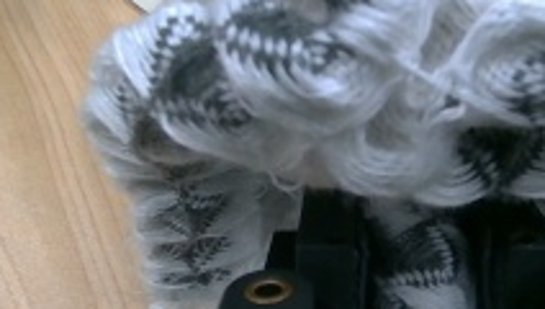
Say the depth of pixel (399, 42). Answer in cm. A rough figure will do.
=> Around 6 centimetres.
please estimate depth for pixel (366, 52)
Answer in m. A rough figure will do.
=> 0.06 metres or so.
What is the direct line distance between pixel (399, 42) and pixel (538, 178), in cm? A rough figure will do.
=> 3 centimetres
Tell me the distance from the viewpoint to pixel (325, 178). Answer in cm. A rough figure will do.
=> Roughly 7 centimetres from the viewpoint.
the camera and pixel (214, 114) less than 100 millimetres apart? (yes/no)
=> yes
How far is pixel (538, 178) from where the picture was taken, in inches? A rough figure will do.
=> Maybe 3 inches.
